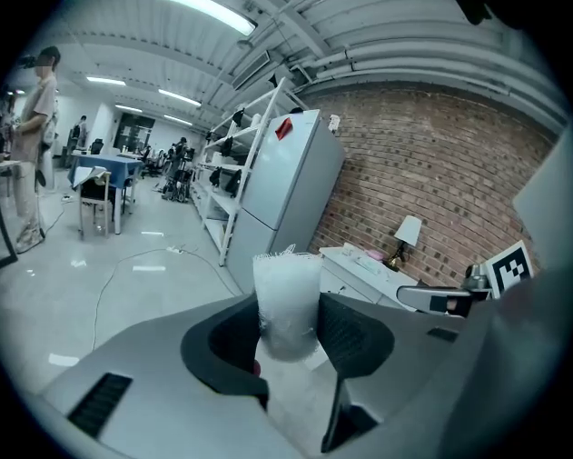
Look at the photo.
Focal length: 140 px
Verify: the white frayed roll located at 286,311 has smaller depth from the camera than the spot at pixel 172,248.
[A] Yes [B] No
A
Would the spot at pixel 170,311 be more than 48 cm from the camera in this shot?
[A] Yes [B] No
A
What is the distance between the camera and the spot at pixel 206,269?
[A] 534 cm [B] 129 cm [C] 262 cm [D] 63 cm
B
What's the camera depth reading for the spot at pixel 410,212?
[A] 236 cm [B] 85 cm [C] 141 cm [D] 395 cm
B
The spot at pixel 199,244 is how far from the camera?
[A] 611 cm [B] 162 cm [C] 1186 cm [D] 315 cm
B
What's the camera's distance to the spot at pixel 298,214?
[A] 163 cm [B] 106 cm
B
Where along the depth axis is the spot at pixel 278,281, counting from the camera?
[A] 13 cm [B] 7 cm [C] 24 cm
B
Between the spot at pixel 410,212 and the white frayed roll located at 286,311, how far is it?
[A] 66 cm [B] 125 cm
B
